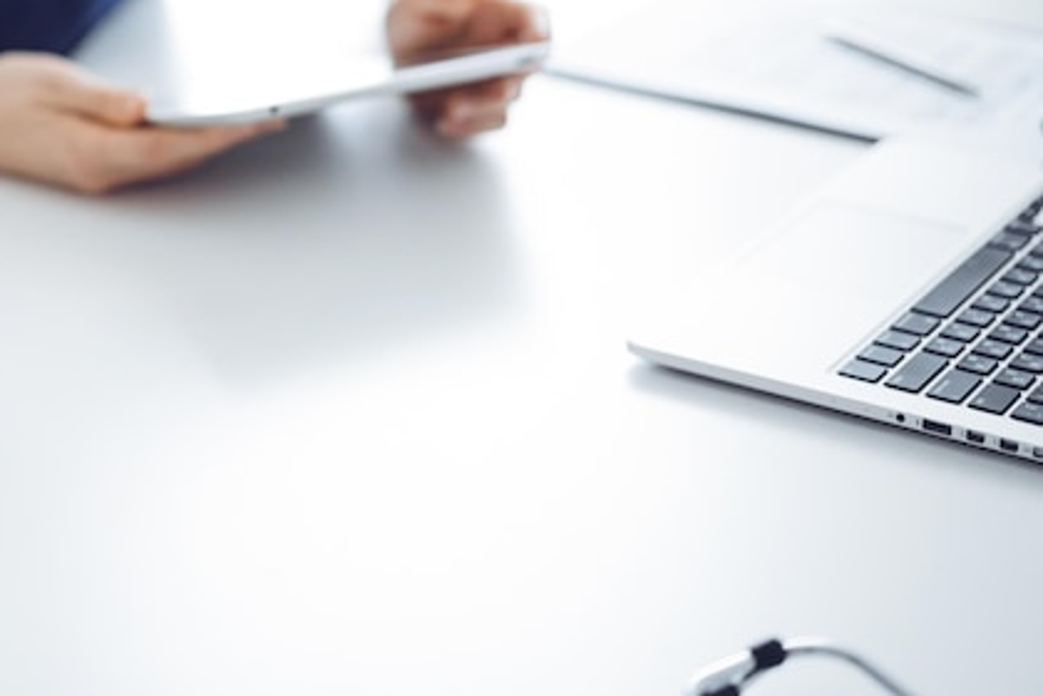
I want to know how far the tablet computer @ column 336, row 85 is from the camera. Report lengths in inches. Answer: ~54.0 in
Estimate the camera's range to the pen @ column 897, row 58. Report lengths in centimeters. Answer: ~145.9 cm
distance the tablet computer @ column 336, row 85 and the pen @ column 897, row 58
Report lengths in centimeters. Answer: ~30.9 cm
